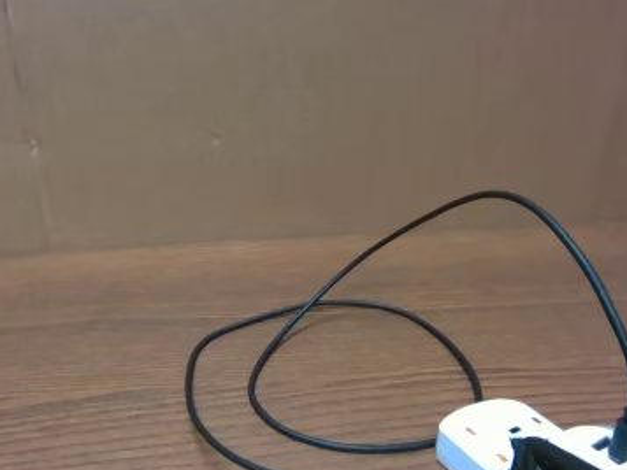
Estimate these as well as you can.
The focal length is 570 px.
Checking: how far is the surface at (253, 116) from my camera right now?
Approx. 60 centimeters
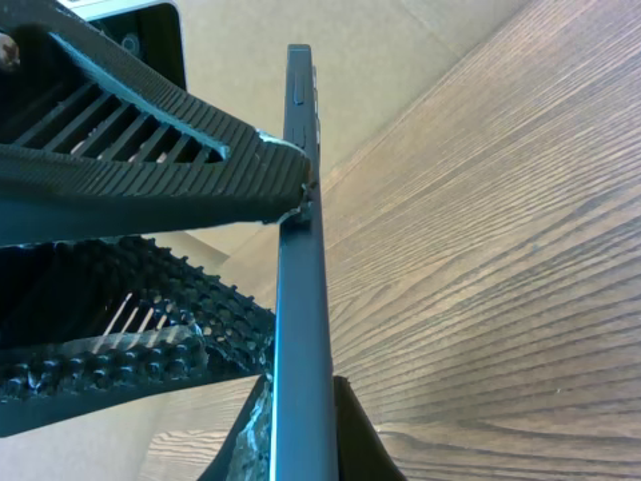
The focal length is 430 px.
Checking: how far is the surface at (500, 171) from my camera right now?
Approx. 33 centimeters
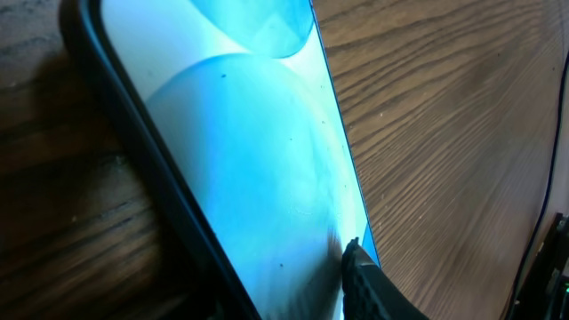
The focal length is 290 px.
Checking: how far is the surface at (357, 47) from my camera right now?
Approx. 12 centimeters
